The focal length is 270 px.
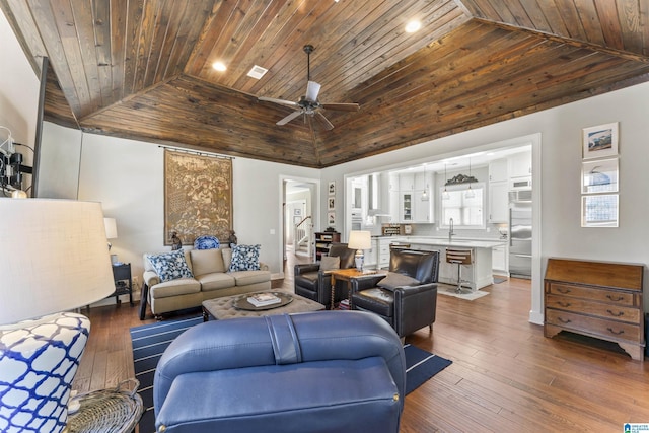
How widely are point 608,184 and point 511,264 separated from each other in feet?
12.1

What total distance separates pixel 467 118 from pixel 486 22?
60.8 inches

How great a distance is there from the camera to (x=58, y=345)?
821 millimetres

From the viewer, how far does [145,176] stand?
4652mm

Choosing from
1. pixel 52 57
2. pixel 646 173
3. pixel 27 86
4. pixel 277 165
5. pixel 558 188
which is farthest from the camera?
pixel 277 165

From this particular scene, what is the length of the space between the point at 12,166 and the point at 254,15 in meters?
2.27

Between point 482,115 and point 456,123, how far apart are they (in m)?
0.39

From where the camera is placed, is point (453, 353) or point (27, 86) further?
point (453, 353)

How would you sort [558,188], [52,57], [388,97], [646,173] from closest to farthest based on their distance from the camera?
[52,57], [646,173], [558,188], [388,97]

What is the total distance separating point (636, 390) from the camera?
2.14 metres

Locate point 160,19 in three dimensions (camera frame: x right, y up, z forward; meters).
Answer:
(-1.47, 1.76, 2.43)

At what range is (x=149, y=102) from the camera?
13.5ft

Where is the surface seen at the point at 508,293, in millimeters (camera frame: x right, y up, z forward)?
(3322, -1391, 4898)

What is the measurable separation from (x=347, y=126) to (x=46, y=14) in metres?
4.19

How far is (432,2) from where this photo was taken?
2.56 meters

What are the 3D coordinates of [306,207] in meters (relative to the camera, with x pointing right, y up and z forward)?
(-0.72, 0.37, 10.97)

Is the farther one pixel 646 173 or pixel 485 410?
pixel 646 173

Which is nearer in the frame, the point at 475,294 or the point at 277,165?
the point at 475,294

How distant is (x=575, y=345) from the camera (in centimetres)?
289

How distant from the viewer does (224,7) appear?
249 cm

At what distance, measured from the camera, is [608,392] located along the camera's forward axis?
6.94 feet

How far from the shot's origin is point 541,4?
230 cm

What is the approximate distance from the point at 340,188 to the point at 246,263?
116 inches
